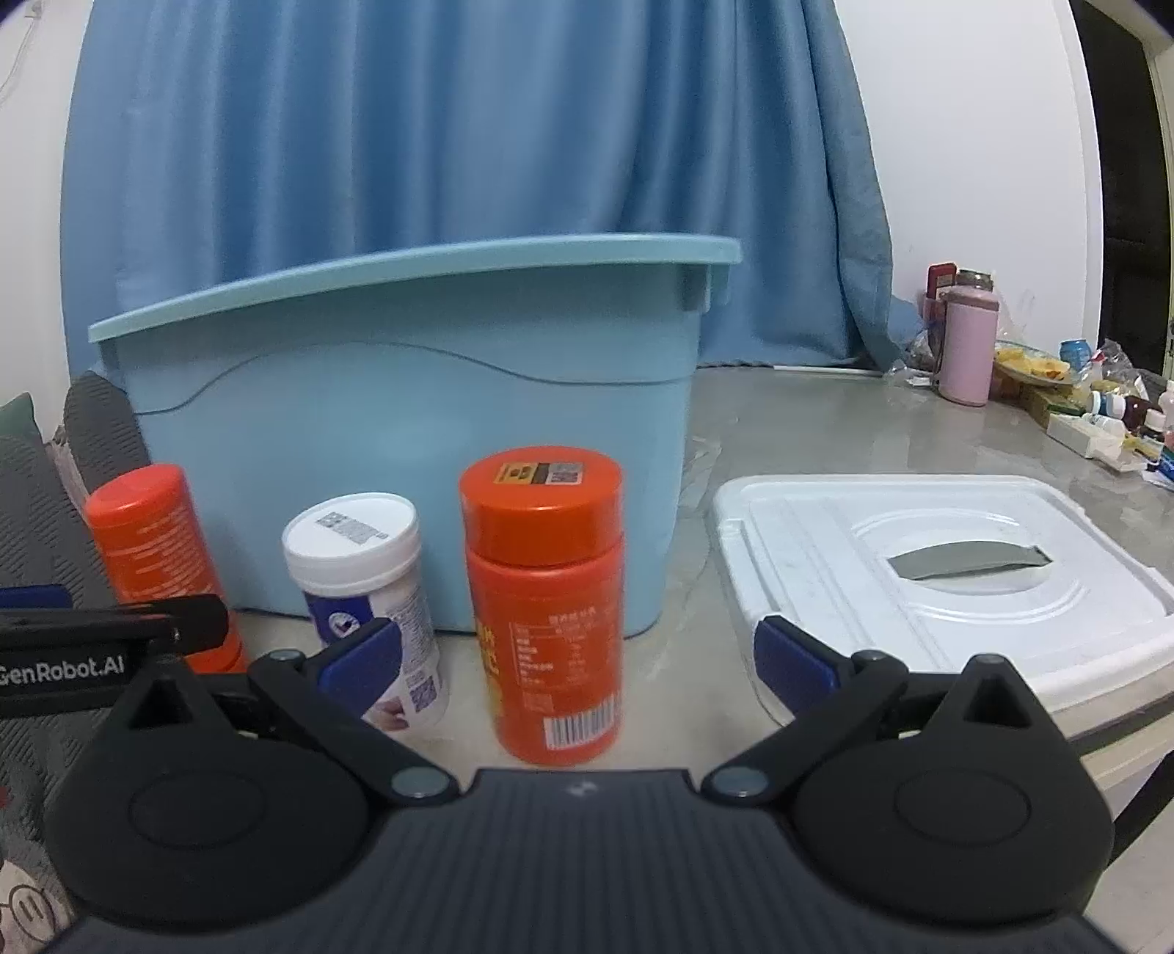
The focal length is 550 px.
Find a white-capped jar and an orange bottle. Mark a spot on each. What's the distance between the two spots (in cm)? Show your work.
White-capped jar: at (364, 588), depth ≈ 16.5 cm
Orange bottle: at (547, 610), depth ≈ 15.5 cm
Gap across the image ≈ 6.0 cm
Depth gap = 16.5 − 15.5 = 1.0 cm
Distance = √(gap across the image² + depth gap²) = √(6.0² + 1.0²) = 6.1 cm
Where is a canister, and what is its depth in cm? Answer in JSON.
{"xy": [158, 544], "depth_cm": 16.5}
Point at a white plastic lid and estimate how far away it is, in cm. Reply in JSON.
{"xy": [940, 573], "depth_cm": 26.0}
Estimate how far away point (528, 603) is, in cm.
15.5
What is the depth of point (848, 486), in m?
0.352
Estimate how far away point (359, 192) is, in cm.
71.6
